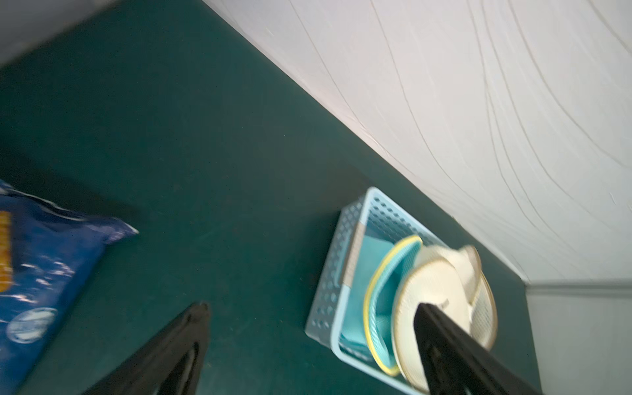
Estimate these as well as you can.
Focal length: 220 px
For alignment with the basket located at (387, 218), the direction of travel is right.
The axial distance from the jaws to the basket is 25cm.
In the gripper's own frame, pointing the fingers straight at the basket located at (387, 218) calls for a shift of 12cm right and 12cm down.
